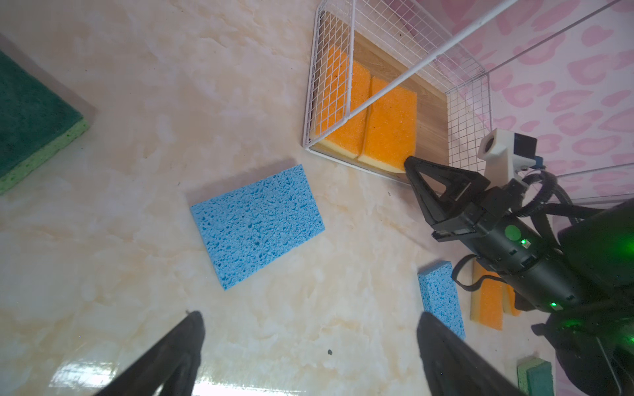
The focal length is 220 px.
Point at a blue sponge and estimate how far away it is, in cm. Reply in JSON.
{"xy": [257, 225], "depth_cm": 21.7}
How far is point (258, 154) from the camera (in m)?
0.243
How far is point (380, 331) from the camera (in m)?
0.297
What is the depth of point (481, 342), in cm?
41.7
